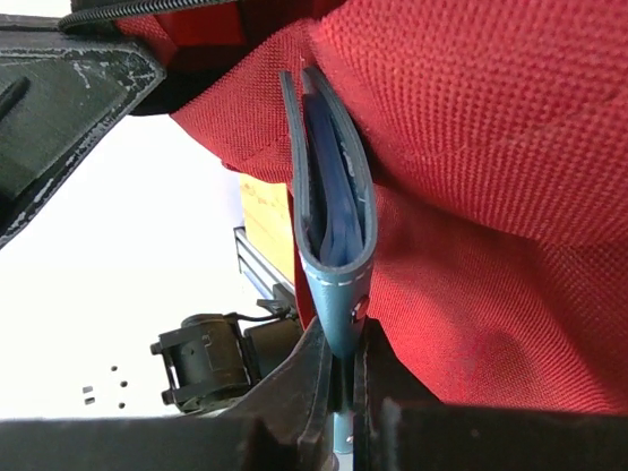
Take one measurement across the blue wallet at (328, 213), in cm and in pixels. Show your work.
True size ~ 1.6 cm
Edges: (295, 216), (374, 209)
Size in pixels = sqrt((374 - 295)**2 + (216 - 209)**2) = 79 px
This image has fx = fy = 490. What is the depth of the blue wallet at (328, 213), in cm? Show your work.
Distance from the camera = focal length * true size / size in pixels = 490 * 1.6 / 79 = 9.9 cm
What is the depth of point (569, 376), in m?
0.133
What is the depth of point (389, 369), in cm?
9.9
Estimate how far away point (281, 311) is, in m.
0.543
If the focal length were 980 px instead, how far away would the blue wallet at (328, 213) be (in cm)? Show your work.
Distance from the camera = focal length * true size / size in pixels = 980 * 1.6 / 79 = 19.8 cm
